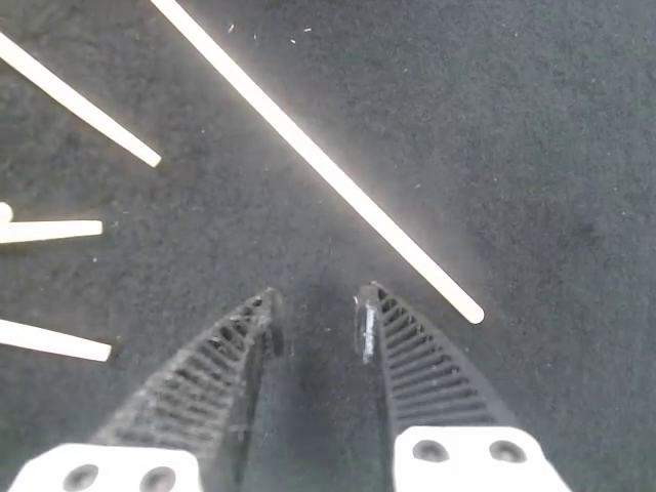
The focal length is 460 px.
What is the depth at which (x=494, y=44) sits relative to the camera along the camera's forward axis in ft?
0.604

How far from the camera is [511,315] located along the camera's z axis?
6.35 inches

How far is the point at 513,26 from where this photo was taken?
0.187 metres

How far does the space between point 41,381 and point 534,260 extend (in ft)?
0.535

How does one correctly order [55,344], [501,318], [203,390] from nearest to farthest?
[203,390] < [55,344] < [501,318]

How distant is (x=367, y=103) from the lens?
6.65 inches

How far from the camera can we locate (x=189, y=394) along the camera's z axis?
0.097 m

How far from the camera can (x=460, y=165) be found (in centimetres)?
17.0

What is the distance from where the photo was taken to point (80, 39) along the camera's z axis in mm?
155

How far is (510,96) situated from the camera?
180 millimetres

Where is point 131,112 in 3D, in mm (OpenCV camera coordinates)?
(-63, -43, 153)

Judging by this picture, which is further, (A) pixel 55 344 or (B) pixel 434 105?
(B) pixel 434 105

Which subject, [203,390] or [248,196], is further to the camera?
[248,196]

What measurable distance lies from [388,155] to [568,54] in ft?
0.300

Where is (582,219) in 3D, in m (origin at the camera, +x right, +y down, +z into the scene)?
(0.097, -0.008, 0.174)

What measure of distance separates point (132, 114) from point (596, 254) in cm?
17.1

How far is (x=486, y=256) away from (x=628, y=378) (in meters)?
0.066

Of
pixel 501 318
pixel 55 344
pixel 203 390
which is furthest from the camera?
pixel 501 318

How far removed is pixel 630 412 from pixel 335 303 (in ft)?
0.363

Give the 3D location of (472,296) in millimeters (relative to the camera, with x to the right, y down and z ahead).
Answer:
(51, 19, 160)

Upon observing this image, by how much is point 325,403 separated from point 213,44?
4.97 inches

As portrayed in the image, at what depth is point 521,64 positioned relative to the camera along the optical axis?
0.604 feet
